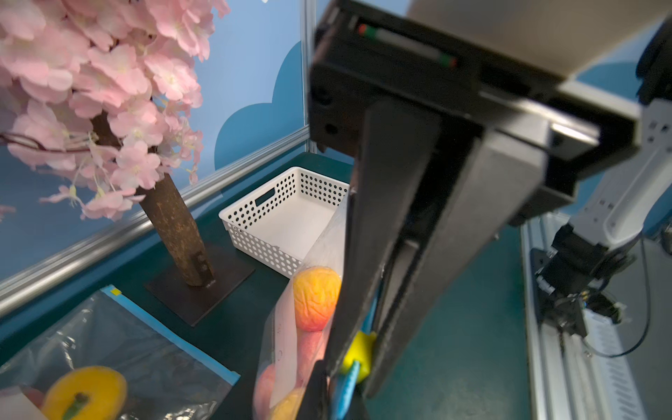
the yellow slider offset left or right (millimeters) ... right by 10
